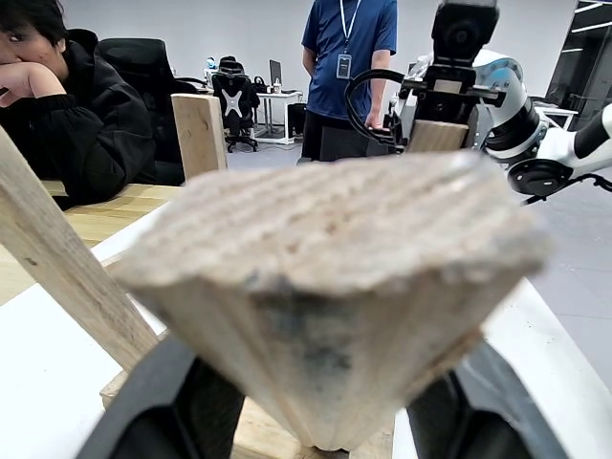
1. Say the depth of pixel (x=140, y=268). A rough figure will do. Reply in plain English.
The depth of pixel (x=140, y=268) is 4cm.
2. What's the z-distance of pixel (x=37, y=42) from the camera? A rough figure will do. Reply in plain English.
By my estimate, pixel (x=37, y=42) is 64cm from the camera.
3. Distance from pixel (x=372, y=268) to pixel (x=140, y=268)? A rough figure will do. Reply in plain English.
The actual distance between pixel (x=140, y=268) and pixel (x=372, y=268) is close to 3cm.
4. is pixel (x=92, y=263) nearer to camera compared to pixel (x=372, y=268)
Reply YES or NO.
NO
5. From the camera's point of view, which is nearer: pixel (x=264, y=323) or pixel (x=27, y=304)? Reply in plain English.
Of the two, pixel (x=264, y=323) and pixel (x=27, y=304), the one nearest the camera is pixel (x=264, y=323).
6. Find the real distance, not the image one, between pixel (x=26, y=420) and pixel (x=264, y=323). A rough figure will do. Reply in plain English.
The straight-line distance between pixel (x=26, y=420) and pixel (x=264, y=323) is 32cm.
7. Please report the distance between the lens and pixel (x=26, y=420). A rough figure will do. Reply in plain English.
The estimated depth of pixel (x=26, y=420) from the camera is 23cm.
